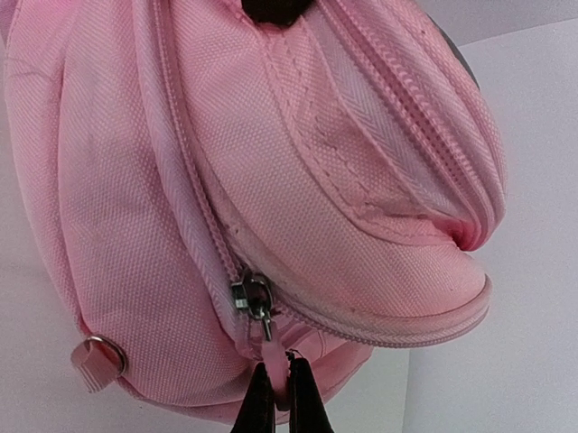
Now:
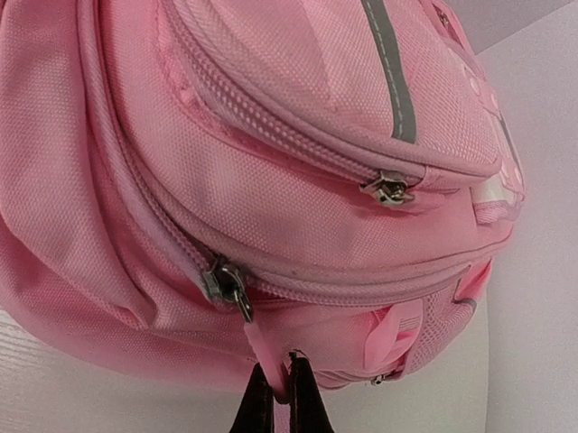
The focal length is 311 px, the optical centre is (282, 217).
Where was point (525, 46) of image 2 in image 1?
[473, 53]
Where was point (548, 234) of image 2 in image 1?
hidden
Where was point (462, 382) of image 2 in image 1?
hidden
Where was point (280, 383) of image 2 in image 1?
on the gripper
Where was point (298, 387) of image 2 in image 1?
on the gripper
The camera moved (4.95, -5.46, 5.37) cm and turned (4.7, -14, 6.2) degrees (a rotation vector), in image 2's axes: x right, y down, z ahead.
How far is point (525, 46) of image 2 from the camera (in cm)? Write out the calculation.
Match in image 1: (473, 53)
Lens distortion: too large to triangulate
Depth by eye ≈ 40.6 cm
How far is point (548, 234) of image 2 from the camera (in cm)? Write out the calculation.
Match in image 1: hidden, so can't triangulate
Depth by eye ≈ 35.3 cm
